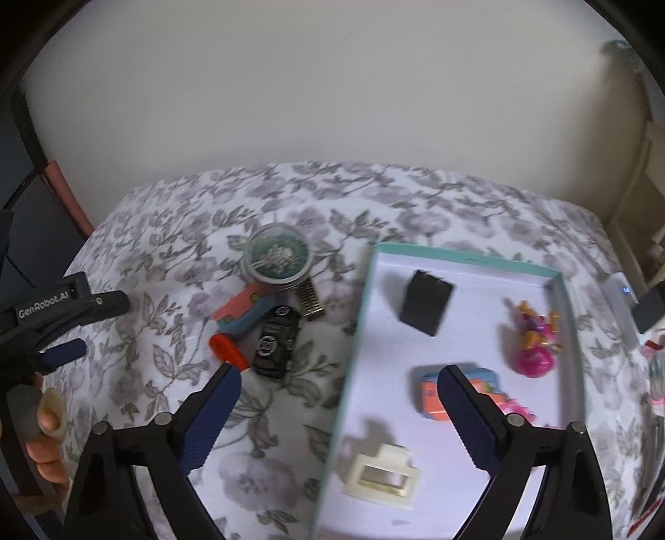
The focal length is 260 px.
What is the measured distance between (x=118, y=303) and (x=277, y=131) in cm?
43.1

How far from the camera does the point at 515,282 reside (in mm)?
247

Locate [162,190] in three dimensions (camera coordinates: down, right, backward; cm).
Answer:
(-26.8, -45.5, -51.4)

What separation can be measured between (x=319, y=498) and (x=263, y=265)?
20.8 centimetres

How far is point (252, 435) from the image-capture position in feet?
0.640

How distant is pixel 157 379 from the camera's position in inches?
9.09

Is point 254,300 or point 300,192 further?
point 300,192

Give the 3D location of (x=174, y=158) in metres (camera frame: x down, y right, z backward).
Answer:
(-0.355, -0.431, -0.508)

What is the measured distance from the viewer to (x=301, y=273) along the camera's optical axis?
0.236 metres

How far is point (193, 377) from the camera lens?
0.759 feet

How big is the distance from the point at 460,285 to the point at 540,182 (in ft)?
1.106

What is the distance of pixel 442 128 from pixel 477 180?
10.9cm

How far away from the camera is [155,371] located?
0.237m

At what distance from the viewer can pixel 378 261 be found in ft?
0.923

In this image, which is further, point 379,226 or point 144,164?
point 144,164

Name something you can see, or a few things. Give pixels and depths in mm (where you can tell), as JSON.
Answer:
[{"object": "teal-rimmed tray", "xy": [355, 328]}, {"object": "round tin", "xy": [277, 254], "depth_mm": 247}, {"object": "black key fob", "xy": [277, 339], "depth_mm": 220}, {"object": "black cube", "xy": [426, 301], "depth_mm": 197}, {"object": "small patterned tag", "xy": [310, 300], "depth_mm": 254}, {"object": "pink-and-blue case", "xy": [241, 310], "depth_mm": 250}]

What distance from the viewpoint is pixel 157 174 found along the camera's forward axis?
55.7cm
